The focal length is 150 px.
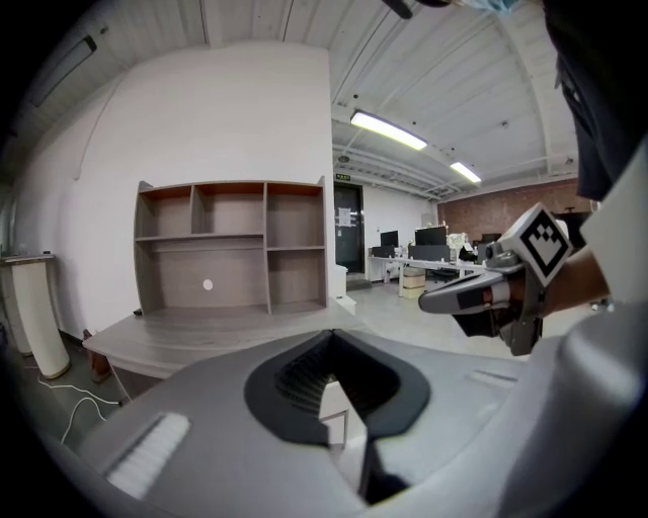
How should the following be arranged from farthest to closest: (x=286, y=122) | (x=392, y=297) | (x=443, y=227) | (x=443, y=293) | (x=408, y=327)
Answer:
(x=392, y=297) → (x=443, y=227) → (x=408, y=327) → (x=286, y=122) → (x=443, y=293)

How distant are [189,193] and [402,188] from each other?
14.807 ft

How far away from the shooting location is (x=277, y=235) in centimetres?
71.1

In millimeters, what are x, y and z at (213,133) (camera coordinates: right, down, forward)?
(-600, -665, 561)

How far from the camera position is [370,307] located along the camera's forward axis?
94.81 inches

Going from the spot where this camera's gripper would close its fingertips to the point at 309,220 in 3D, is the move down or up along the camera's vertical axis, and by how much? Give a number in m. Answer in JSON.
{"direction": "up", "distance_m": 0.244}

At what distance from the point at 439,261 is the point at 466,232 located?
3.28 meters

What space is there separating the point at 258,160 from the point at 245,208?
10.45 inches

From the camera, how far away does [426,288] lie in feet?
9.76

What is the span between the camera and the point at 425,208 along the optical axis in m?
4.45

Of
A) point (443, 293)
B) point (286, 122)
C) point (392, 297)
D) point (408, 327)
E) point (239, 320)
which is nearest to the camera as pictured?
point (443, 293)

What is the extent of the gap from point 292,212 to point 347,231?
3.08 meters

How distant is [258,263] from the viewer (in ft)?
2.26

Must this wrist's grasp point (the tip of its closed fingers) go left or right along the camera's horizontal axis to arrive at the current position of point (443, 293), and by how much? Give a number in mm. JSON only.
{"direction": "right", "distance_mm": 118}

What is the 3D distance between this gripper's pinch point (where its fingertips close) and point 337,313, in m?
0.53

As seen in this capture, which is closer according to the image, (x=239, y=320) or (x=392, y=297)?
(x=239, y=320)

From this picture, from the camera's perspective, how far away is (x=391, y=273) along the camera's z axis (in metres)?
3.95

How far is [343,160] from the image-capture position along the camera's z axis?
7.454ft

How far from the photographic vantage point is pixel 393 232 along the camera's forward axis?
306.6 centimetres

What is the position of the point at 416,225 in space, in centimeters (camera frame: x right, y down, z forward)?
(284.1, -102.5, 432.1)

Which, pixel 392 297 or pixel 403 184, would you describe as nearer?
pixel 392 297

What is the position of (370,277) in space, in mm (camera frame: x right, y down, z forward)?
(1147, 524, 3861)

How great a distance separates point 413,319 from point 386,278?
2130 millimetres

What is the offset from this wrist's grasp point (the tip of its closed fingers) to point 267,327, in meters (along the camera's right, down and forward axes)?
(-0.210, 0.189, 0.374)

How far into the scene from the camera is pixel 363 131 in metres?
1.97

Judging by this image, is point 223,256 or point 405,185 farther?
point 405,185

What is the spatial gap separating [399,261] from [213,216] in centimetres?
286.8
